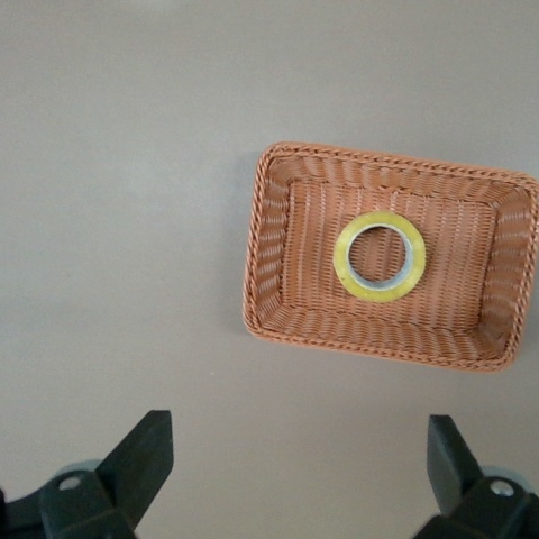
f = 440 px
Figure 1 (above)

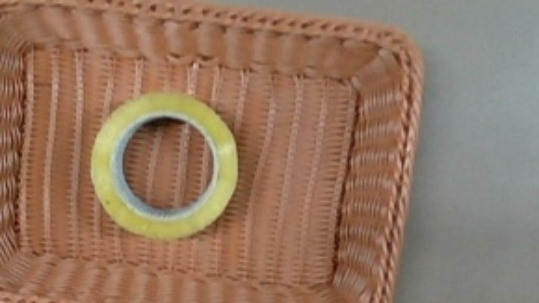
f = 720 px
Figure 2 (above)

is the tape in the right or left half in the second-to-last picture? right
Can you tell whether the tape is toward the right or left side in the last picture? left
